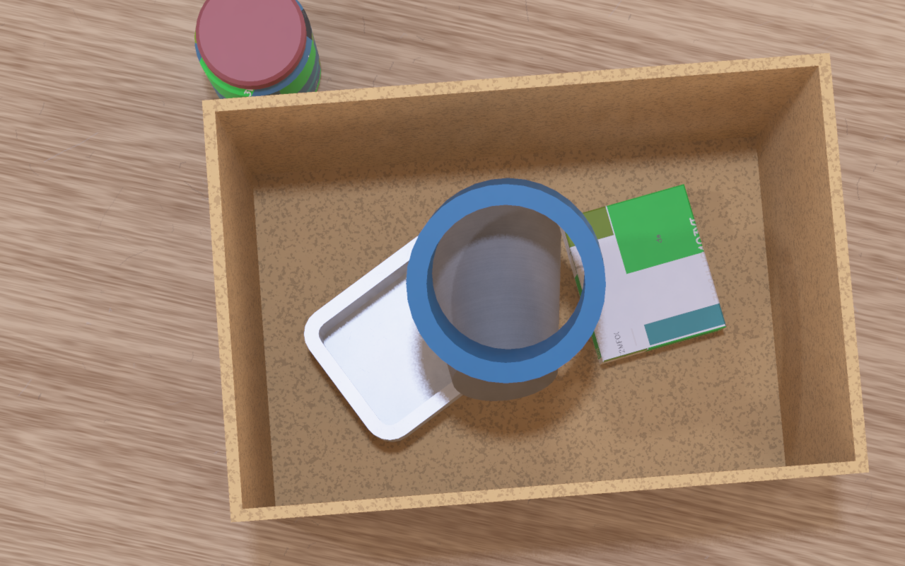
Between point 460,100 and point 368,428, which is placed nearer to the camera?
point 460,100

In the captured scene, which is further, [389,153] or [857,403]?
[389,153]

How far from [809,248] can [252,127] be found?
0.287 metres

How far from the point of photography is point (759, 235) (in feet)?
4.251

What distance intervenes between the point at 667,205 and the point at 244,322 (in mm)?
257

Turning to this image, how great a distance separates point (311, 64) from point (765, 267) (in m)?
0.284

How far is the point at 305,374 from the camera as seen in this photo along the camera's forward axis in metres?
1.287

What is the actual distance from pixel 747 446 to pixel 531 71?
24.6 centimetres

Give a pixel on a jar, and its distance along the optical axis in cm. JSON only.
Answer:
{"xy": [257, 48], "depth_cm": 118.7}

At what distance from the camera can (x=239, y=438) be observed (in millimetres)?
1077

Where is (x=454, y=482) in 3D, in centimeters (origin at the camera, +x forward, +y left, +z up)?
(128.2, -0.1, -11.2)

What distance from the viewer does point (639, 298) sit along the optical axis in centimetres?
126.3

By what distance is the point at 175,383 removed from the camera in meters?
1.289

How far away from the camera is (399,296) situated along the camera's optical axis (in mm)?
1288

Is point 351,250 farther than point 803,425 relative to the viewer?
Yes

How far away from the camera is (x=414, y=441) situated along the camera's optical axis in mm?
1284

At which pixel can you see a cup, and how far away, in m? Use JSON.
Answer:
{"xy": [500, 288], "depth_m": 1.152}

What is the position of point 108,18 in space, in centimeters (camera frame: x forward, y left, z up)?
(130.8, 19.8, 15.2)

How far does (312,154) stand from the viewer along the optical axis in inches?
48.77
